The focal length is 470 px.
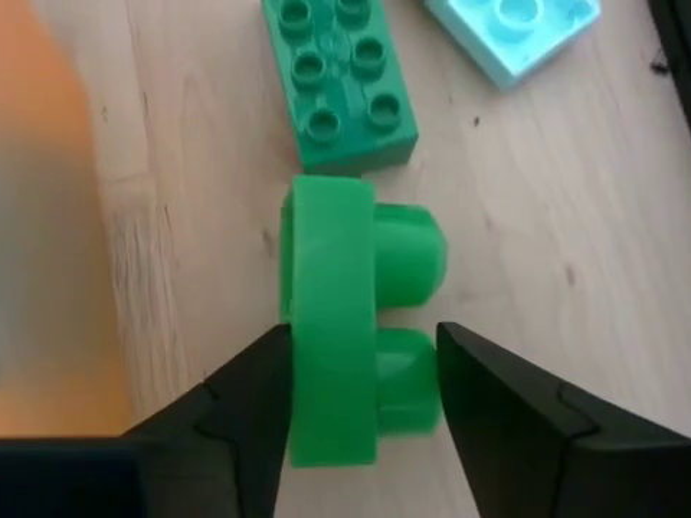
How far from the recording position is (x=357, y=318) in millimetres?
98

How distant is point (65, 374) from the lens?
0.300 ft

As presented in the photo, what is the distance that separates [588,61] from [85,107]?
0.143m

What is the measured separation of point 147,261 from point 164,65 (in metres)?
0.057

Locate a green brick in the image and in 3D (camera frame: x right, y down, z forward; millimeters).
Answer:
(344, 346), at (0, 18, 96)

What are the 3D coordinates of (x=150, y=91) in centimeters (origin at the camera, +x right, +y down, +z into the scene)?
(-5.7, -4.9, 13.1)

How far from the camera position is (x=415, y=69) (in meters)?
0.133

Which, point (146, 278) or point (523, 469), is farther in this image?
point (146, 278)

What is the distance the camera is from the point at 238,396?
68mm

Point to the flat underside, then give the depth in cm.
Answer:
[298,361], 9.3 cm

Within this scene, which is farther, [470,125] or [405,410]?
[470,125]

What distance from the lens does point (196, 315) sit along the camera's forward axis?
12.5 cm

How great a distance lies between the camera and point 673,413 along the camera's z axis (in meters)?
0.124

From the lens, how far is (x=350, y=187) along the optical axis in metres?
0.103

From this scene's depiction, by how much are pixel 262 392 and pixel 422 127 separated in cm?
9.0

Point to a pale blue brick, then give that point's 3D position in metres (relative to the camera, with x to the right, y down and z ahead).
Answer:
(510,30), at (0.044, -0.062, 0.128)

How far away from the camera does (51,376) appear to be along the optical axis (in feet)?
0.283

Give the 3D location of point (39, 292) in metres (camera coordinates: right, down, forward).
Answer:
(-0.061, 0.007, 0.088)

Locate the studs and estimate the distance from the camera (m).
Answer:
[409,396], 0.098 m

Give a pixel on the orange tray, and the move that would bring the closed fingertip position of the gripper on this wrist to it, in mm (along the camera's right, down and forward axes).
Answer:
(15,216), offset (-67, -27, -25)

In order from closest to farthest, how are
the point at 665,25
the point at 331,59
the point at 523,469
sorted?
the point at 523,469 < the point at 331,59 < the point at 665,25

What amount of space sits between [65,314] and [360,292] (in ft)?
0.209
